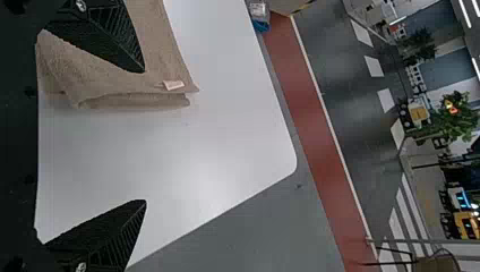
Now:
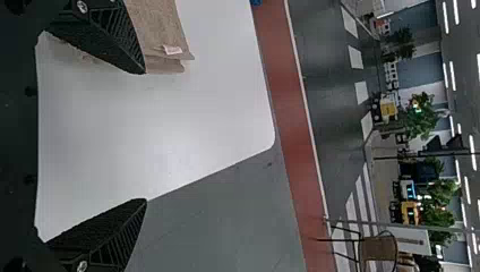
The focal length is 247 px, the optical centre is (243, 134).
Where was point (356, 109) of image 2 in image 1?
[382, 118]
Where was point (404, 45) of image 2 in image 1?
[424, 47]
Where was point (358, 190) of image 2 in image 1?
[400, 205]
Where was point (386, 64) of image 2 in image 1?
[408, 67]
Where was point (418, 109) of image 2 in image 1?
[453, 109]
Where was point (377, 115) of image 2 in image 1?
[407, 121]
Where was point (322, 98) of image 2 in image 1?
[344, 111]
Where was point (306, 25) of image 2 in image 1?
[317, 42]
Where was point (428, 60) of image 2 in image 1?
[454, 58]
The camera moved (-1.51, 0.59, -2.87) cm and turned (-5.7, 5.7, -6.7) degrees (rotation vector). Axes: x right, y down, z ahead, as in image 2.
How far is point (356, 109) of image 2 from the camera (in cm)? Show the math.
Same point in image 1: (382, 118)
Lens distortion: small
With the camera's turn undone = (382, 118) rotated by (5.7, -5.7, 6.7) degrees = (355, 109)
Parallax in x = 355 - 356 = -1 px, too small to triangulate
Estimated depth ~ 613.7 cm
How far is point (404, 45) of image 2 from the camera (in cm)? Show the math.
Same point in image 1: (424, 47)
Lens distortion: small
With the camera's turn undone = (424, 47) rotated by (5.7, -5.7, 6.7) degrees = (404, 45)
Parallax in x = 404 - 404 = 0 px, too small to triangulate
Estimated depth ~ 1269.8 cm
